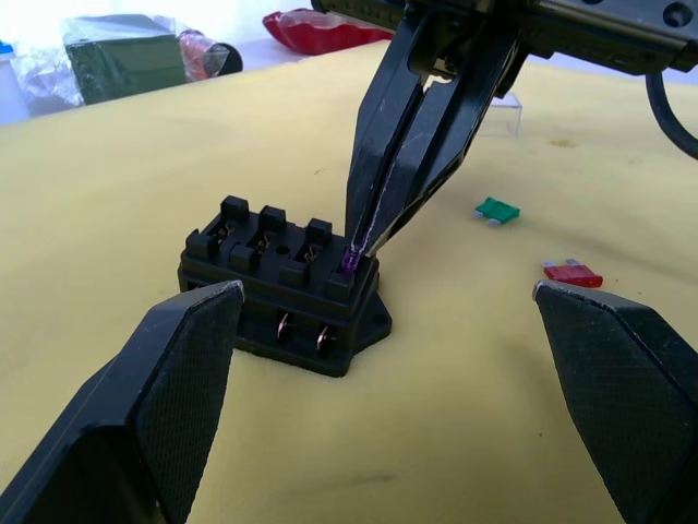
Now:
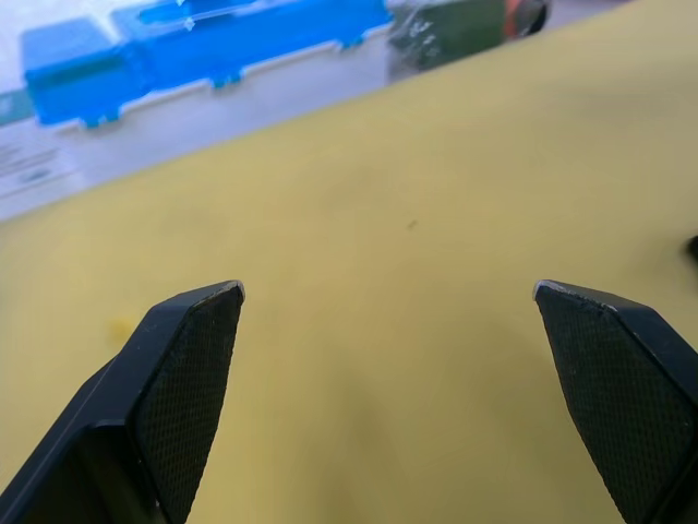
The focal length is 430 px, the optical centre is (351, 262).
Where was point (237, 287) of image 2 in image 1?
on the gripper
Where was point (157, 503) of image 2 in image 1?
on the gripper
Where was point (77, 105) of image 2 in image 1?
out of view
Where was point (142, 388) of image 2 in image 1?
on the gripper
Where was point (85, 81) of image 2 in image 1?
out of view
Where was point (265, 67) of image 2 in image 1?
out of view
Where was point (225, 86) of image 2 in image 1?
out of view
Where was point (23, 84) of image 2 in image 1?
out of view
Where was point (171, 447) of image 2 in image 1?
on the gripper
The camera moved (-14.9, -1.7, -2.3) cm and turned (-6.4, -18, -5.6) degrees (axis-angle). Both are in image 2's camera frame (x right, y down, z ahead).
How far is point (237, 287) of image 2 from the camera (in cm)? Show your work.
In image 1: it moves with the camera, so can't triangulate
Depth: about 9.8 cm
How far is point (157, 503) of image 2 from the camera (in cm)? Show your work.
In image 1: it moves with the camera, so can't triangulate
Depth: about 6.2 cm
